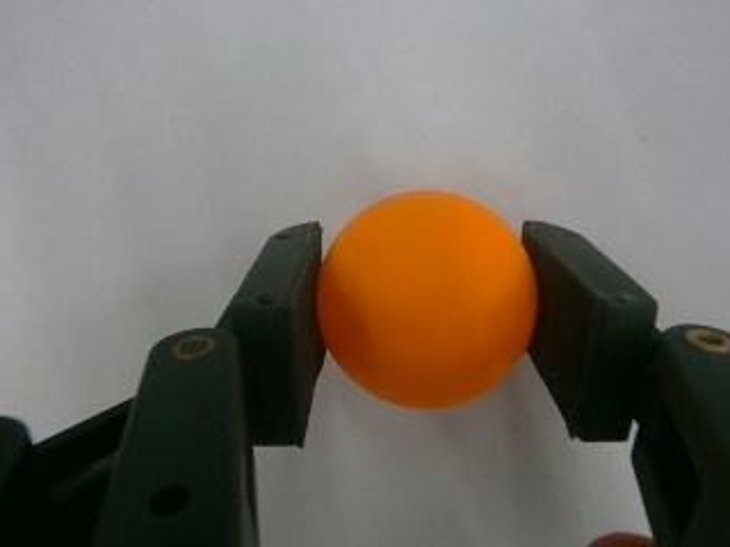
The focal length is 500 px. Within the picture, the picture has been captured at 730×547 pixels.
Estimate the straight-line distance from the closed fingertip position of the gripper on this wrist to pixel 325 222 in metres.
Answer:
0.031

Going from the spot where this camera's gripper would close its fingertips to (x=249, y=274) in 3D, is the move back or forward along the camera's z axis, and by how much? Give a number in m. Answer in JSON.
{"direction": "back", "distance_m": 0.026}

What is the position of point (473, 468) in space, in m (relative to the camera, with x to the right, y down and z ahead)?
(0.025, 0.044, 0.112)

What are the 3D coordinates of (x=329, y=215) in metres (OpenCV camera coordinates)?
(-0.008, -0.014, 0.120)

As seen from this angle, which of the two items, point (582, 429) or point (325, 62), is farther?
point (325, 62)

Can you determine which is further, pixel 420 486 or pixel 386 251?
pixel 420 486

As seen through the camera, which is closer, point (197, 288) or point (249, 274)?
point (249, 274)

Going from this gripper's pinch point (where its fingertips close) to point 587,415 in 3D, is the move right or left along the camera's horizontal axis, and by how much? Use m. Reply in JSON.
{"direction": "right", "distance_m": 0.022}

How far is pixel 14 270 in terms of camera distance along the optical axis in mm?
129

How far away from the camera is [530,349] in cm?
11.0

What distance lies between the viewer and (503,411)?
0.366 ft

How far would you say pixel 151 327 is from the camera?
123 mm

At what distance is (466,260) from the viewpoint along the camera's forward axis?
3.34 inches

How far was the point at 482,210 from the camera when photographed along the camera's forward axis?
8.9cm

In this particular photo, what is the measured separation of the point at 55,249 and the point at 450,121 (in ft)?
0.339

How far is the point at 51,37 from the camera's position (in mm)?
133

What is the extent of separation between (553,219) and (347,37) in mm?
67

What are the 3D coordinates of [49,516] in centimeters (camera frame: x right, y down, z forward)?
(-3.9, 3.0, 6.2)

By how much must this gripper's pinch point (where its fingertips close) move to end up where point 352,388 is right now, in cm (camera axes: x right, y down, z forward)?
(-1.7, 2.0, 0.4)

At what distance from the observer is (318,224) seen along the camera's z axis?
0.392ft

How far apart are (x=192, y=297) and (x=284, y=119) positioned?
4.9 centimetres

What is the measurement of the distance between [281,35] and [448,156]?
0.052 metres

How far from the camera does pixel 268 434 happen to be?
8.2 centimetres

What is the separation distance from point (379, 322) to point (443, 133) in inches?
2.18

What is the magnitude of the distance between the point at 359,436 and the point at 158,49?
0.110 meters
